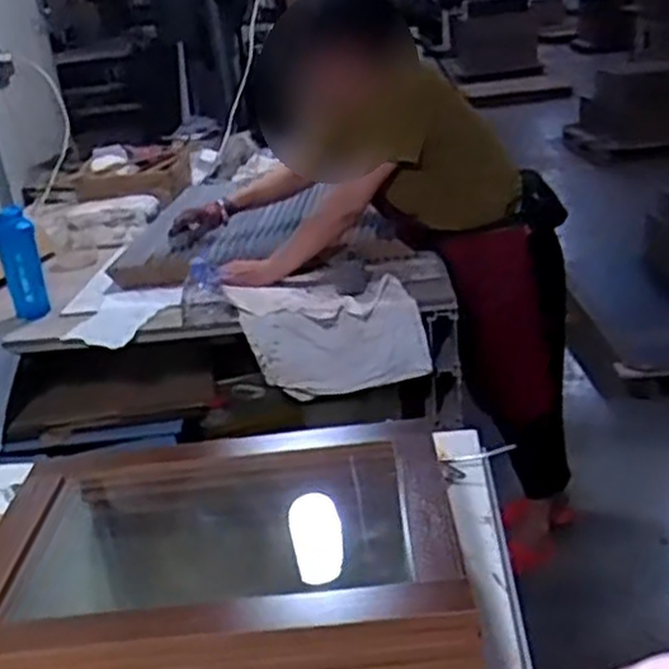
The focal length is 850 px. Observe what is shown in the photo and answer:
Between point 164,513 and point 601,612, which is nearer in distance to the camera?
point 164,513

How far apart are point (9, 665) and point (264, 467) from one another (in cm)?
36.0

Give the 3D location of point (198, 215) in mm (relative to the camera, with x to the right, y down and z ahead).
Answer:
(-338, -294, 2142)

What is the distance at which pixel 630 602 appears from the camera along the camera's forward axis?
220.3cm

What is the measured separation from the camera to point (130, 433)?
79.06 inches

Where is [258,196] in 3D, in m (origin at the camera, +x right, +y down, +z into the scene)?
(-0.194, -0.349, 2.197)

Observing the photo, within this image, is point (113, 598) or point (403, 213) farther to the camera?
point (403, 213)

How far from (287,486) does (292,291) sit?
0.898 metres

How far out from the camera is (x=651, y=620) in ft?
7.177

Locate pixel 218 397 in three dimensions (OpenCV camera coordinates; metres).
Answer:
(-0.300, 0.165, 2.197)

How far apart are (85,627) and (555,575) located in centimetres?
180.0

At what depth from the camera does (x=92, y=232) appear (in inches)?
97.28

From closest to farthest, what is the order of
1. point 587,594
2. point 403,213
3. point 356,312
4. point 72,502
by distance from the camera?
point 72,502 < point 356,312 < point 403,213 < point 587,594

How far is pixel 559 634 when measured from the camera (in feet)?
7.600

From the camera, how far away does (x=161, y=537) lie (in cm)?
98.5

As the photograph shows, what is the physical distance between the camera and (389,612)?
27.13 inches

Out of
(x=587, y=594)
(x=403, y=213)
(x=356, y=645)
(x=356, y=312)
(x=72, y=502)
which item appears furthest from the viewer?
(x=587, y=594)

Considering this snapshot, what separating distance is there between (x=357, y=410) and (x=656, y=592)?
902mm

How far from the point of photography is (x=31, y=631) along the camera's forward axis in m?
0.711

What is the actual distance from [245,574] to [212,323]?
34.38 inches

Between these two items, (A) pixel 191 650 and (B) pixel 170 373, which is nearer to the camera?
(A) pixel 191 650

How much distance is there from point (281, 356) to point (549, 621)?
3.831 ft

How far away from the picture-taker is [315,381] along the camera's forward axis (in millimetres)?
1783
